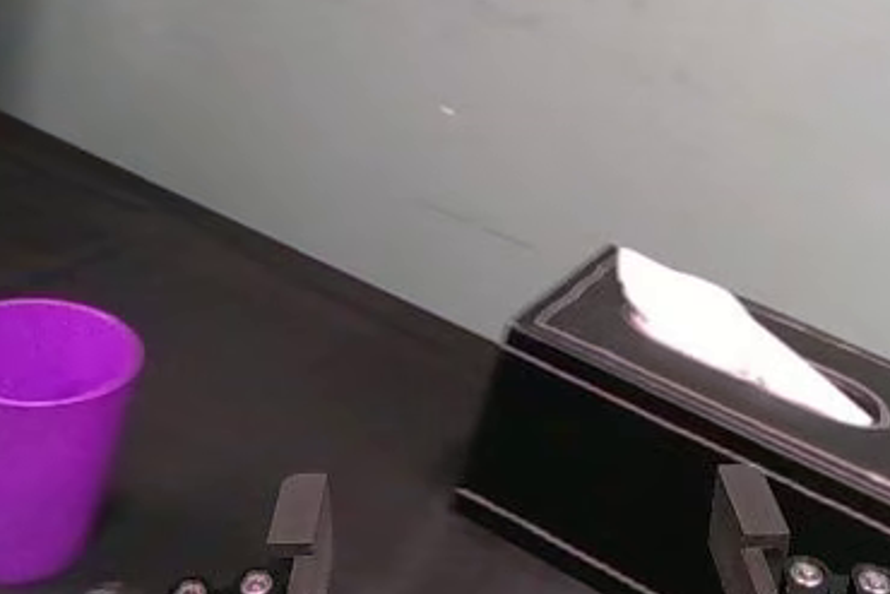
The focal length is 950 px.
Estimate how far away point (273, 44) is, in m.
0.900
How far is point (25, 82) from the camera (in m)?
1.060
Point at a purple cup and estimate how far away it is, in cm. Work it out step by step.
Position in the image: (27, 376)
Edges: (23, 299), (60, 571)
Size in pixels = sqrt((60 - 23)^2 + (571 - 299)^2) = 275 px
True size ≈ 9.6 cm
Depth = focal length * true size / size in pixels = 950 * 9.6 / 275 = 33.2 cm
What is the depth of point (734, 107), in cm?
71.9
